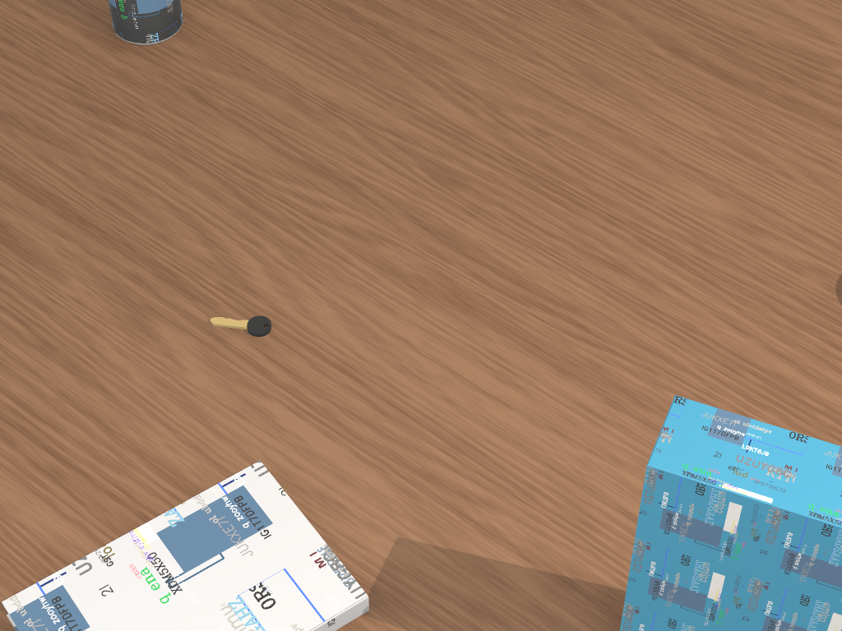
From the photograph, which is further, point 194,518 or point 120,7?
point 120,7

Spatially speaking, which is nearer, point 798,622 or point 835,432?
point 798,622

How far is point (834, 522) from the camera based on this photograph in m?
0.911

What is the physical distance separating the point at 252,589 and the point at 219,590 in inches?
0.88

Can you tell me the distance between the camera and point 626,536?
3.836ft

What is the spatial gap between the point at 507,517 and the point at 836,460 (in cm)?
30.5

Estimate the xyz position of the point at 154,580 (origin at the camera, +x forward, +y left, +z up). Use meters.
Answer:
(1.126, 0.183, -0.182)

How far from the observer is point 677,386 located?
4.134 ft

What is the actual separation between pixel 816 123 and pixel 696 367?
314 mm

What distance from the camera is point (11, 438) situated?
1231 millimetres

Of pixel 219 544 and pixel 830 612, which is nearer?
pixel 830 612

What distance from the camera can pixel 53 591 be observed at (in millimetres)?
1121

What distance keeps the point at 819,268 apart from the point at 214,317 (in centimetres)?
49.4

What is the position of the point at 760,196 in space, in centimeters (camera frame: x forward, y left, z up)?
(139.8, -28.9, 10.1)

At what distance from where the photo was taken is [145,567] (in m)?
1.133

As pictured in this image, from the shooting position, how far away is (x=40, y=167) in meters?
1.427

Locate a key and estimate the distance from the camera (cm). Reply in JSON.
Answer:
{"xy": [251, 324], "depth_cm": 130.0}

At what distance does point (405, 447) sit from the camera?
1223 millimetres
